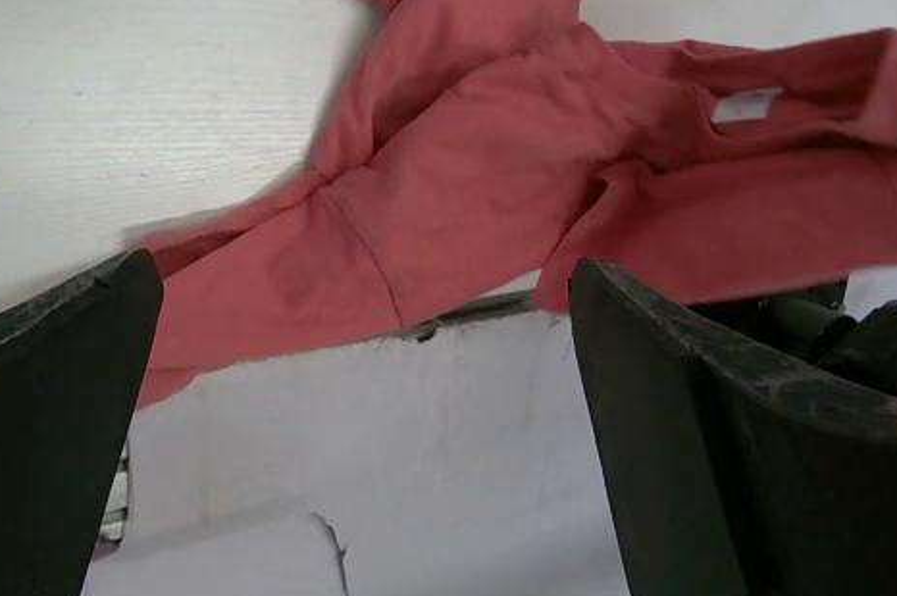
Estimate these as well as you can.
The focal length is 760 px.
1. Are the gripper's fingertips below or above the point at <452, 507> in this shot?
Above.
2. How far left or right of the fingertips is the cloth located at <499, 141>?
Right: 2.3 inches.
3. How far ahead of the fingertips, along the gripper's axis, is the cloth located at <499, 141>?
Roughly 6.7 inches.
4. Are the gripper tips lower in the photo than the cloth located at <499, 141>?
Yes.
